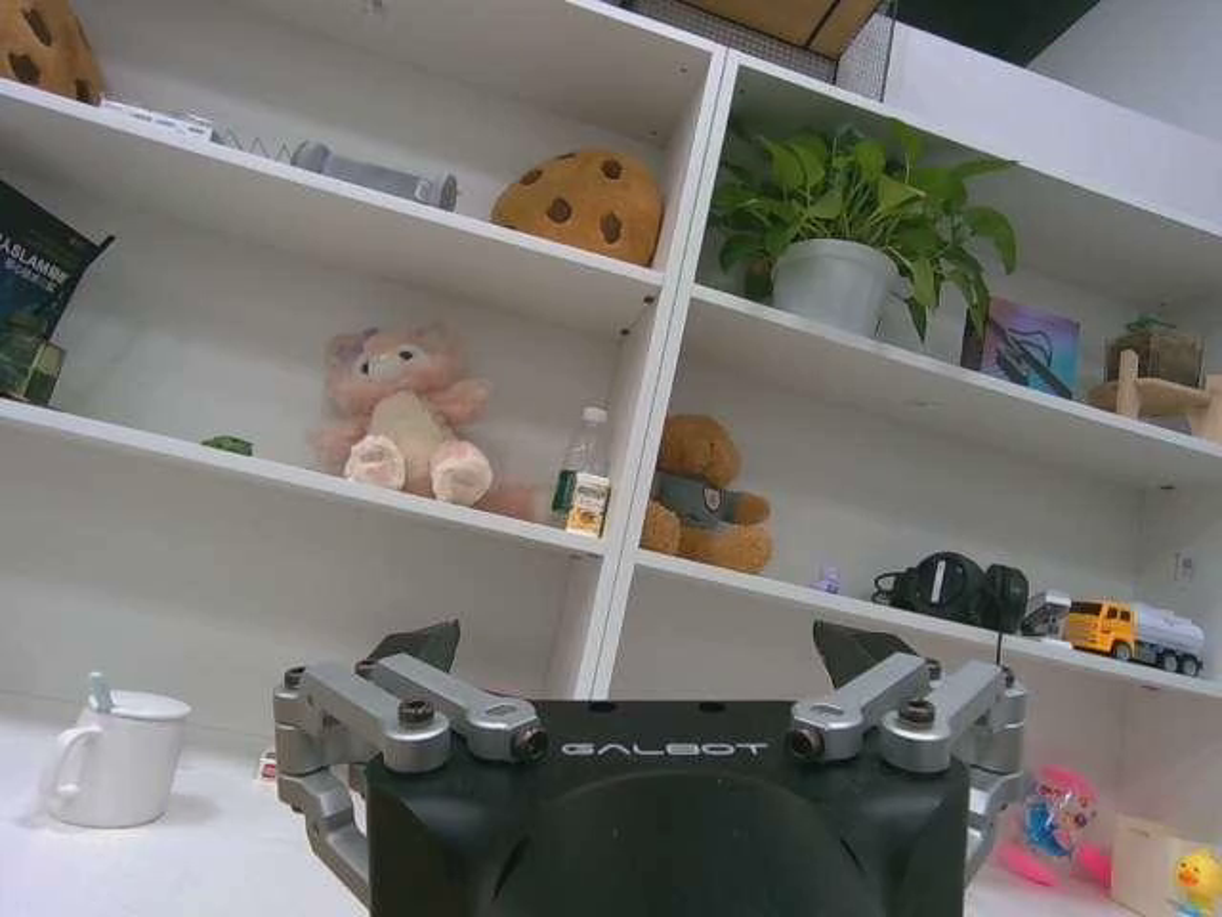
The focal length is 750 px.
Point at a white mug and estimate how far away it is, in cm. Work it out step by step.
Location: (115, 759)
Edges: (58, 740), (172, 778)
Apparent span = √((172 − 58)² + (778 − 740)²) = 120 px
Real span ≈ 9.9 cm
Depth = focal length × real span ÷ apparent span = 750 × 9.9 ÷ 120 = 61.9 cm
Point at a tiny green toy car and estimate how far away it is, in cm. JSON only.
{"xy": [226, 446], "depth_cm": 87.6}
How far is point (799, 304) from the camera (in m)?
1.029
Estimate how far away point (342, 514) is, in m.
1.058
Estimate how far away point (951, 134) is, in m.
1.053
